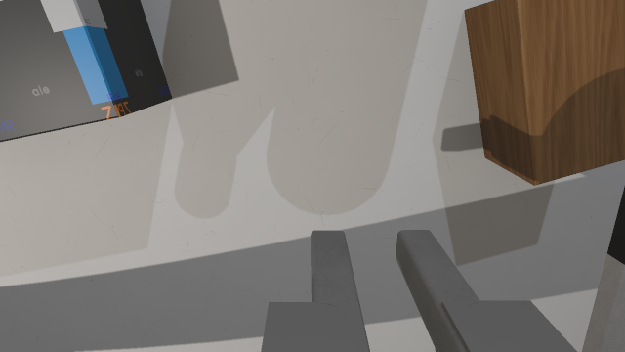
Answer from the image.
The sideways correction needed to align the end effector with the box at column 74, row 65 is 12.2 cm to the left.
Ignoring sideways offset, the box at column 74, row 65 is ahead of the fingertips along the gripper's pointing direction by 4.2 cm.
Relative to the jaws, the side-to-side position of the block at column 549, row 84 is 9.6 cm to the right.
The straight-line distance between the gripper tips and the spot at pixel column 10, row 313 is 30.3 cm.
To center the spot at pixel column 463, row 8 on the tool axis, the gripper moves 7.1 cm to the right and 9.5 cm up.
To line the gripper up with the block at column 549, row 84 in its own frame, it must move 5.4 cm up.
To bring the fingertips to the spot at pixel column 76, row 81, the gripper must move 12.3 cm to the left, 5.7 cm up and 4.2 cm forward.
